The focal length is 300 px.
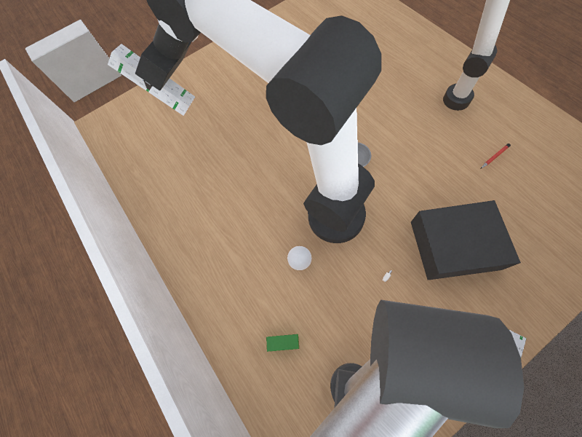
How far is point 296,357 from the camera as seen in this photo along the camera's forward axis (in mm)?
663

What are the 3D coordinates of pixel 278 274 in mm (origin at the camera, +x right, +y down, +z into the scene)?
(-31, 136, 733)

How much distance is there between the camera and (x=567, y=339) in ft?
3.33

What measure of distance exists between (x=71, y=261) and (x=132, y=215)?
1131 millimetres

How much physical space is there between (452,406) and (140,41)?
2790 millimetres

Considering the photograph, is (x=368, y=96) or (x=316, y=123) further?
(x=368, y=96)

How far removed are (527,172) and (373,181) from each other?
0.45 meters

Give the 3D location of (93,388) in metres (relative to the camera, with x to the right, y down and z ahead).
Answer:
(-0.905, 0.779, 1.395)

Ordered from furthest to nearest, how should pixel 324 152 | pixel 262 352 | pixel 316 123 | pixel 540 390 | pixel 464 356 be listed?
pixel 540 390, pixel 262 352, pixel 324 152, pixel 316 123, pixel 464 356

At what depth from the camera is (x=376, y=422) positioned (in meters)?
0.19

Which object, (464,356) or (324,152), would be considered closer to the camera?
(464,356)

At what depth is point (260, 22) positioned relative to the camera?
0.42 m

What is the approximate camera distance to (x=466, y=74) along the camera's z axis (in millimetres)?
765

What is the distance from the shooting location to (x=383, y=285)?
70.4 centimetres

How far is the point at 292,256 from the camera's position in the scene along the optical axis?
0.69 m

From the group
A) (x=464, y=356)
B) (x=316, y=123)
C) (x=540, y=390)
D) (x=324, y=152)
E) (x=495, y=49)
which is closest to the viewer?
(x=464, y=356)

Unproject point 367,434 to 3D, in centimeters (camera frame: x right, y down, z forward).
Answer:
(4.7, 13.3, 18.8)

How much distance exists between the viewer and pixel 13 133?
2.02m

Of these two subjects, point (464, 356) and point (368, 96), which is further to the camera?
point (368, 96)

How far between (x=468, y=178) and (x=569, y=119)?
0.34m

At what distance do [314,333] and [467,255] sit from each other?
36.8 cm

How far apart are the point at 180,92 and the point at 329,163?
49.2 cm

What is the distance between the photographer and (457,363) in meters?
0.18
